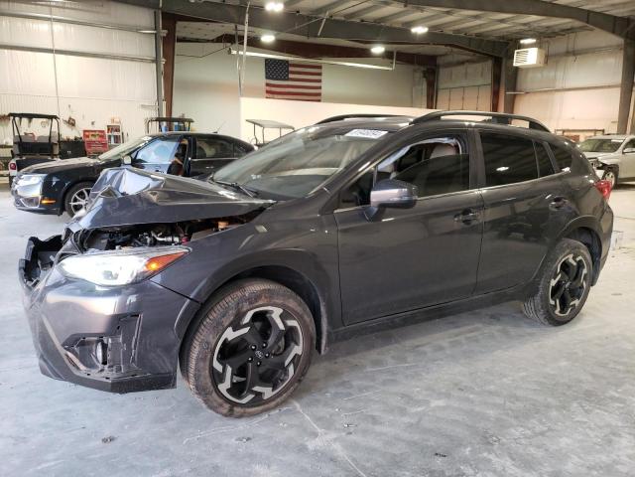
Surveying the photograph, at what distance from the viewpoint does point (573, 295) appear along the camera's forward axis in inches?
147

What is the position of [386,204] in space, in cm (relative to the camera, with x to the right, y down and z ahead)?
(35, -17, 253)

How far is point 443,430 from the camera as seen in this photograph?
2385mm

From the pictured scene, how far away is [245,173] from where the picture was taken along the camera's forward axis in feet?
10.8

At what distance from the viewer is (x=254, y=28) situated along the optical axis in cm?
1560

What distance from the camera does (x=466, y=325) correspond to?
3.72 metres

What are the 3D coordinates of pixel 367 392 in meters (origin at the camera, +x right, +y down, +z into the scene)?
(0.28, 0.84, 2.73)

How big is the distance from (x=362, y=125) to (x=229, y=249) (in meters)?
1.39

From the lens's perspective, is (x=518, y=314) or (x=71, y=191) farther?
(x=71, y=191)

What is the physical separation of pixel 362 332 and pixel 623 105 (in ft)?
56.6

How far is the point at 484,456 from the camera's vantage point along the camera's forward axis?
2193 millimetres

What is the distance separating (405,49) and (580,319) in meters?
20.2

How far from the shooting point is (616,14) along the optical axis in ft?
49.7

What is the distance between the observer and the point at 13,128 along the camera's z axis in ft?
40.2

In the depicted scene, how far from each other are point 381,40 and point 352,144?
15.3 metres

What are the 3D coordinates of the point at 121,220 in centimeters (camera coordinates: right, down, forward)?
(-88, -8, 224)

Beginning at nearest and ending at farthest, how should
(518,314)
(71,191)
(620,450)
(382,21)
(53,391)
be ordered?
1. (620,450)
2. (53,391)
3. (518,314)
4. (71,191)
5. (382,21)

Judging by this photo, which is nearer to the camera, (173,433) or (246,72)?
(173,433)

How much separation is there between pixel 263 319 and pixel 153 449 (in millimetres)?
744

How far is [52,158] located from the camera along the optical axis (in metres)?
11.0

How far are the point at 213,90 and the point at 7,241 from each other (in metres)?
14.8

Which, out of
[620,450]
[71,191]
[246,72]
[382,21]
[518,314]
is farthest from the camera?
[246,72]

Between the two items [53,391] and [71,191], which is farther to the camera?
[71,191]
